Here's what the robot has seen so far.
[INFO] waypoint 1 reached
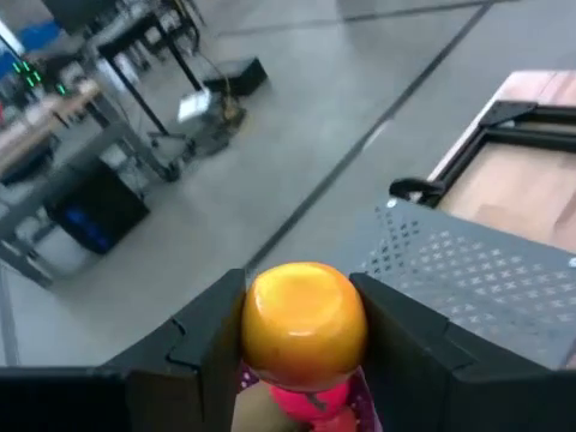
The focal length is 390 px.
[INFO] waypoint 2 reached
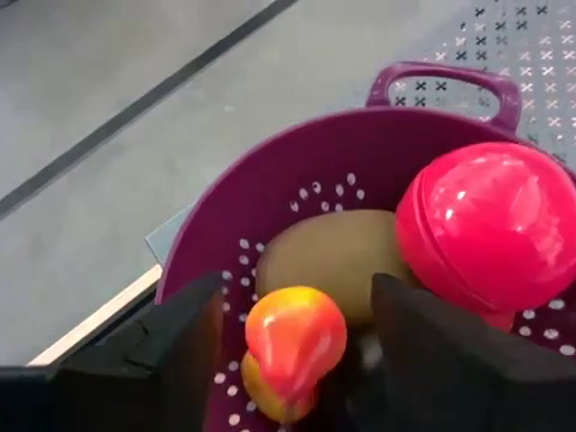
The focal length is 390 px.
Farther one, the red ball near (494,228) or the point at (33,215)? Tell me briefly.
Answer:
the point at (33,215)
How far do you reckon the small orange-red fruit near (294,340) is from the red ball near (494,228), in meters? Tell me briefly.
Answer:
My estimate is 0.06 meters.
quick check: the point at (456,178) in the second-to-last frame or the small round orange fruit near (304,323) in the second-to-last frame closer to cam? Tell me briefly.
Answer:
I'd say the small round orange fruit near (304,323) in the second-to-last frame.
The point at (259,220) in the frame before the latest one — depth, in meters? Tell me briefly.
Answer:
Looks like 2.17 meters.
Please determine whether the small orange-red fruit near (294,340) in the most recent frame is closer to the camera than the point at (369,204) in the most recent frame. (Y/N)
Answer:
Y
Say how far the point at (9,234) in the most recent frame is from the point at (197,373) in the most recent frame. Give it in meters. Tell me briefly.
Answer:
Around 1.74 meters, point to point.
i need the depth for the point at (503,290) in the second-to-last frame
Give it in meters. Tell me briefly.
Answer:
0.31 meters from the camera.
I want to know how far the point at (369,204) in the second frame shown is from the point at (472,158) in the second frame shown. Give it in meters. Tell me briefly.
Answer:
0.06 meters or so.
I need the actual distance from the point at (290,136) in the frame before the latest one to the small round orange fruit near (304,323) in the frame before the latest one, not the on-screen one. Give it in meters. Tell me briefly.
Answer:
Roughly 2.59 meters.
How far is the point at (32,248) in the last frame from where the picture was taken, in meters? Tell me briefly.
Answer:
1.40 meters or so.
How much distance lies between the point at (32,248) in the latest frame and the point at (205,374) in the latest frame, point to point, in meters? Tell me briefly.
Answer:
My estimate is 1.62 meters.
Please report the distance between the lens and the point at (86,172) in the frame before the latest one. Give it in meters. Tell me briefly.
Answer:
Close to 2.47 meters.
